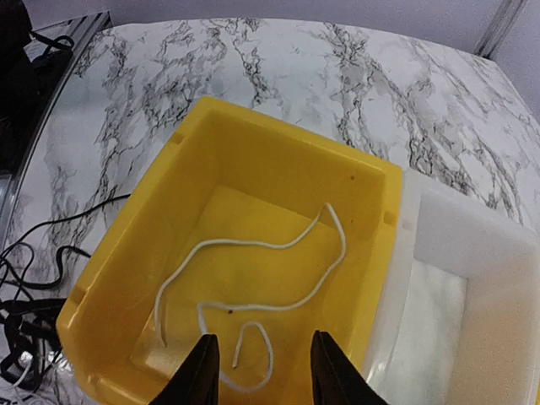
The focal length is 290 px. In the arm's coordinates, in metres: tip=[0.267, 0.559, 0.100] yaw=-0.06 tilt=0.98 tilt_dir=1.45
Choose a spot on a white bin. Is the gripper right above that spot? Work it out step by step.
White bin: pixel (459, 286)
Going straight down, the gripper lands at: (255, 350)
Error right in the image ≈ 0.163 m
Error up in the image ≈ 0.032 m
Image right, in the arm's axes = (cos(yaw), sin(yaw)) = (cos(-0.06), sin(-0.06)) = (0.998, -0.060)
Image up, in the arm's axes = (-sin(yaw), cos(yaw)) = (0.060, 0.998)
Move = error right · image right + error up · image up = 0.163 · (0.998, -0.060) + 0.032 · (0.060, 0.998) = (0.165, 0.022) m
Target = tip + move = (0.267, 0.559) + (0.165, 0.022) = (0.432, 0.581) m
Length of the move = √(0.165² + 0.022²) = 0.166 m
Lined up (within 0.02 m)? 0.166 ≥ 0.02, so no
